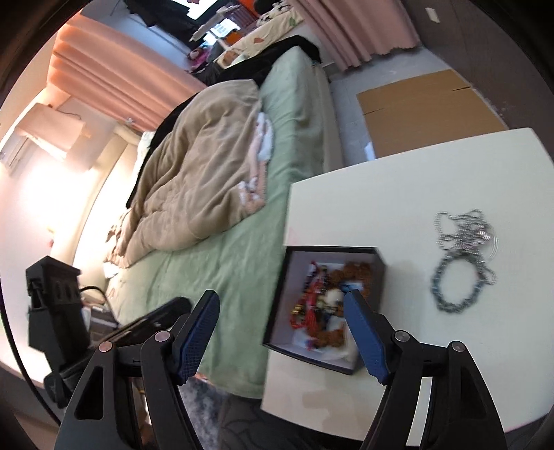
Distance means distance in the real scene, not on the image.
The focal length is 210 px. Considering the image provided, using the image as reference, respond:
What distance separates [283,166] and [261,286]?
24.9 centimetres

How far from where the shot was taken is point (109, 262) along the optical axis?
4.157ft

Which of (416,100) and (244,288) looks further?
(416,100)

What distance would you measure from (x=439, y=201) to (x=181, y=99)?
209.8 cm

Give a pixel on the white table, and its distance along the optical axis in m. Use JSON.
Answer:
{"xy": [381, 194], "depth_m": 0.255}

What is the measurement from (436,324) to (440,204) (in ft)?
0.445

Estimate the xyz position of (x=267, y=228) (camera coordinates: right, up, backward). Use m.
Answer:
(-0.022, 0.017, -0.374)

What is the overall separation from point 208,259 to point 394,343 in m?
0.428

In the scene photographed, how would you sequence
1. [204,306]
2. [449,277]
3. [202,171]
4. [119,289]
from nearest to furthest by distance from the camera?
[204,306]
[449,277]
[202,171]
[119,289]

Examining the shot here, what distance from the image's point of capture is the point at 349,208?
0.279 m

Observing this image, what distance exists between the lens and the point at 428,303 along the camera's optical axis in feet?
0.566

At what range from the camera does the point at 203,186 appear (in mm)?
448

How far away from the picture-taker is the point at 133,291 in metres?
0.786

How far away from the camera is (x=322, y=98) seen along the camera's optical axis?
0.785 m

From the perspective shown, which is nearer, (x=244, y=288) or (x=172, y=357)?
(x=172, y=357)

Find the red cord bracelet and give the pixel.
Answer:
(309, 307)

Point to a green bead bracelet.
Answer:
[455,290]

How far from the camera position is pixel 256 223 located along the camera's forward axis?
39.2 centimetres

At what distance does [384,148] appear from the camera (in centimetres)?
79.3

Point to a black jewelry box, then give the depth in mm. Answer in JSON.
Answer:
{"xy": [379, 273], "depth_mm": 188}

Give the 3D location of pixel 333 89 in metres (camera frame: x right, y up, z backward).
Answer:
(0.370, 1.035, -1.197)

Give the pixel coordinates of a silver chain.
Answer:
[467,230]
